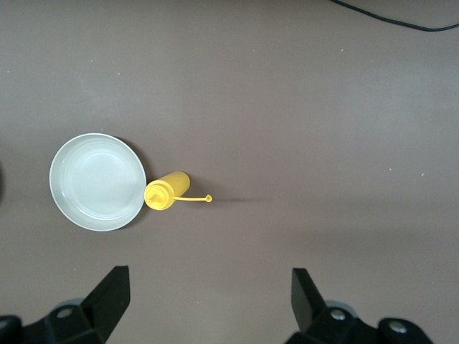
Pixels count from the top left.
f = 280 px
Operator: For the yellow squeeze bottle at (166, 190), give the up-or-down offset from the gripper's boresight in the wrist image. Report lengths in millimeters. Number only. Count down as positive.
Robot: -3
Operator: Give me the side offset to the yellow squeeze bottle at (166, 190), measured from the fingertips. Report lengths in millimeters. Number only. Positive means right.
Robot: -86
